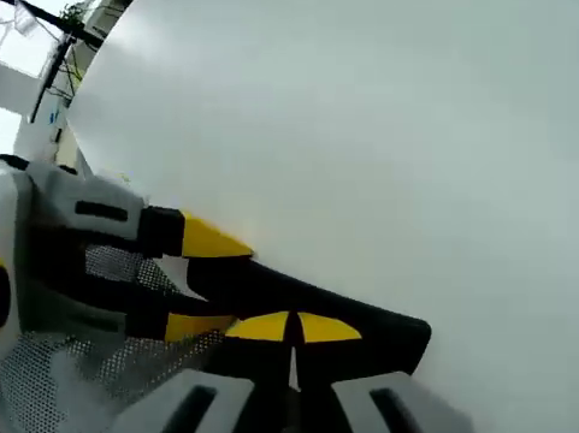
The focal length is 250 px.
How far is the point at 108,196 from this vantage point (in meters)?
0.094

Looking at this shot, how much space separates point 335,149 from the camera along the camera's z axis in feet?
0.478

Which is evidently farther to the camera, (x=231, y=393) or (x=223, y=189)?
(x=223, y=189)

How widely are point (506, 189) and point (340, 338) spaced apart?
11.9 cm

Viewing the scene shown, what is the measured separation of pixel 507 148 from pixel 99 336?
25.5 centimetres

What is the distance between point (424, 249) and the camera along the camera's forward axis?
0.121 metres

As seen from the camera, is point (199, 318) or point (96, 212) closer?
point (96, 212)

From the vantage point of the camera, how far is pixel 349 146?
0.467ft

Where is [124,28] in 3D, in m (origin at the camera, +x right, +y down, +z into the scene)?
(-0.377, -0.414, 0.359)

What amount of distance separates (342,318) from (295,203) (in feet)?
0.234

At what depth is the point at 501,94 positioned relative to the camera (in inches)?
4.10

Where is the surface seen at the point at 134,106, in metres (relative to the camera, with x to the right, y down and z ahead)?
(-0.194, -0.133, 0.251)

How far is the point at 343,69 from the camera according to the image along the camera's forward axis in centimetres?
14.8

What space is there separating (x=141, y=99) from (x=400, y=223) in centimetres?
30.2

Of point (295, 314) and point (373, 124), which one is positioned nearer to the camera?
point (295, 314)

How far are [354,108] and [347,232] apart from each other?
0.076m

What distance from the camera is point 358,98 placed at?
143mm

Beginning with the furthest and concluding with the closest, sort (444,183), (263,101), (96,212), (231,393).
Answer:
1. (263,101)
2. (444,183)
3. (96,212)
4. (231,393)

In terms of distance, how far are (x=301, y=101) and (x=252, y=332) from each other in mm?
141

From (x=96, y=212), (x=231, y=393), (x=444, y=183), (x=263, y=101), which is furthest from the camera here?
(x=263, y=101)

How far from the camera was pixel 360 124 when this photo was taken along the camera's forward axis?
5.54 inches

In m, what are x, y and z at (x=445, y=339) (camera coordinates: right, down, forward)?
(0.085, 0.070, 0.109)

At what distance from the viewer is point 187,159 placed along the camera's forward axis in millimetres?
194
